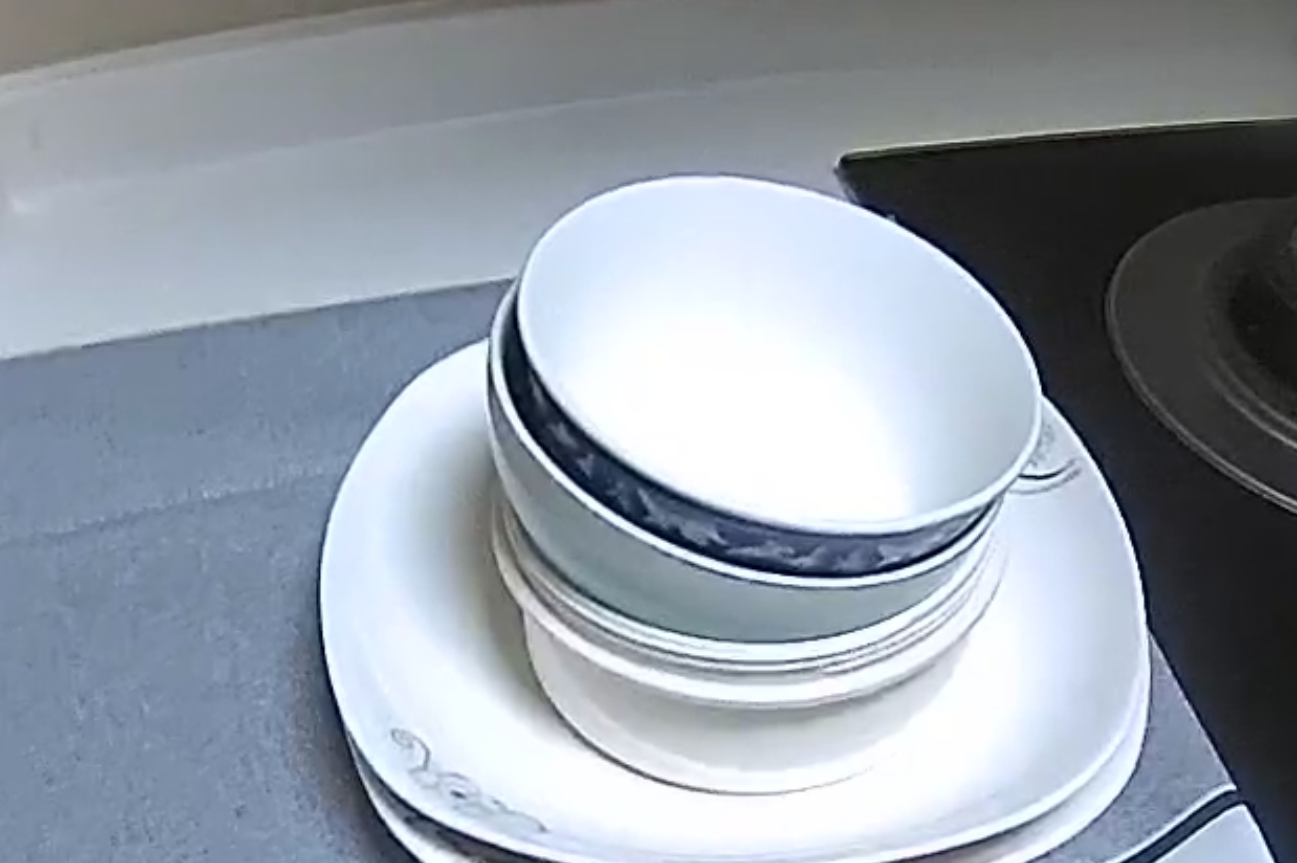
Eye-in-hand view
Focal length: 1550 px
What width must the gripper clear to close on the top bowl seen at column 814, row 394? Use millimetres. Just the number.
Answer: 109
distance camera the big white plate seen at column 451, row 725
Use millimetres. Just the number.
Answer: 349
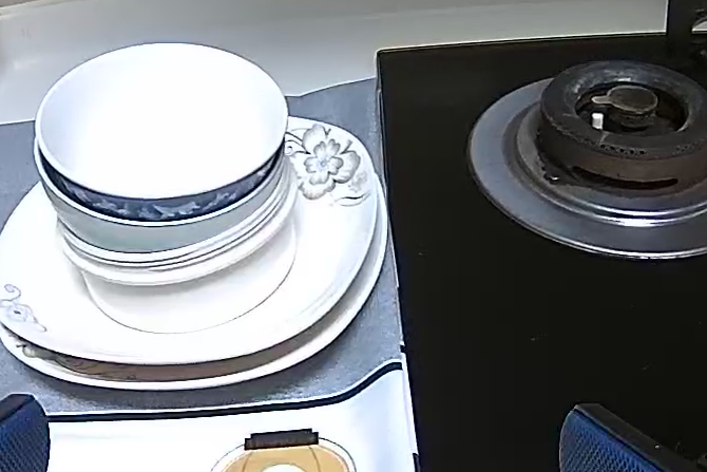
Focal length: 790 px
What width must the gripper clear to close on the white bowl seen at column 156, row 120? Use millimetres. Just the number.
Answer: 113
distance camera the white bowl seen at column 156, row 120
Use millimetres. Just the number.
Answer: 355
